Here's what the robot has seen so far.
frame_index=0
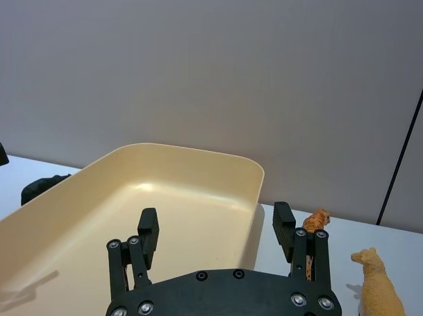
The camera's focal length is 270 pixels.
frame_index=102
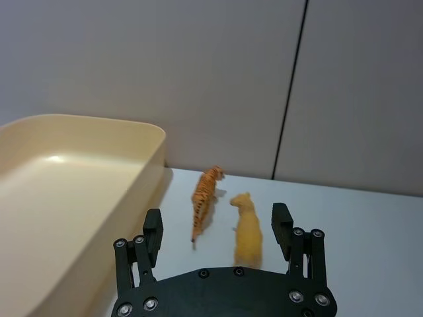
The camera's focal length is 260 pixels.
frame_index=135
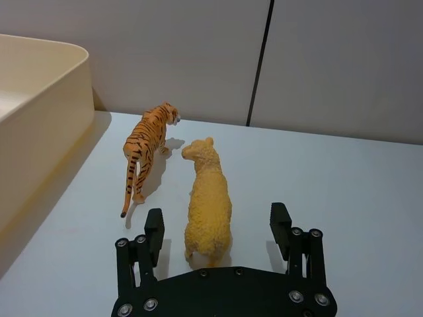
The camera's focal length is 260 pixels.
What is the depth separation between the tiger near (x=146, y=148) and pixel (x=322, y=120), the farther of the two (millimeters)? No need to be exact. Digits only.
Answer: 142
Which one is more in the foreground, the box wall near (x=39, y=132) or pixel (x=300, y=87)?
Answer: box wall near (x=39, y=132)
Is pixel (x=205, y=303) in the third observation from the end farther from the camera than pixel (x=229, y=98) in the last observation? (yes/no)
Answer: no
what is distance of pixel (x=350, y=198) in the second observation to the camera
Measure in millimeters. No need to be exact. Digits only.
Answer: 441
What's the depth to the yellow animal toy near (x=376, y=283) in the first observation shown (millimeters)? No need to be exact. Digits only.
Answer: 250
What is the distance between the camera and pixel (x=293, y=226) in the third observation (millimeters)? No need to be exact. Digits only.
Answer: 238
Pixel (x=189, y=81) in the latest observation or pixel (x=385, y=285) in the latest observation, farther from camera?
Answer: pixel (x=189, y=81) in the latest observation
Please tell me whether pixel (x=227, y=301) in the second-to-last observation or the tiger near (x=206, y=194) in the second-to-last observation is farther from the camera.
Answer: tiger near (x=206, y=194) in the second-to-last observation
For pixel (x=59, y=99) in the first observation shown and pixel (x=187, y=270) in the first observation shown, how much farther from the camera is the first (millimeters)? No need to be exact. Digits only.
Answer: 159
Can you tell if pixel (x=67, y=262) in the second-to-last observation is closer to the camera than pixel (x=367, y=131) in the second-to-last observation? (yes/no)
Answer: yes
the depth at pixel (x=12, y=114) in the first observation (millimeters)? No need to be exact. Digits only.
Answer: 545
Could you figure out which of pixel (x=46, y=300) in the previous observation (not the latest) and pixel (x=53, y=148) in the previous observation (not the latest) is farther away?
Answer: pixel (x=53, y=148) in the previous observation (not the latest)
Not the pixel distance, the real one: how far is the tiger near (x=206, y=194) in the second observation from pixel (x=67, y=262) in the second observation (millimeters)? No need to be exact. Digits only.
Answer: 178
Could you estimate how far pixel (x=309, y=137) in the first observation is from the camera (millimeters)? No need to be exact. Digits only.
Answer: 405
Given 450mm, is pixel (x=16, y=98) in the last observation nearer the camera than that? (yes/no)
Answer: yes
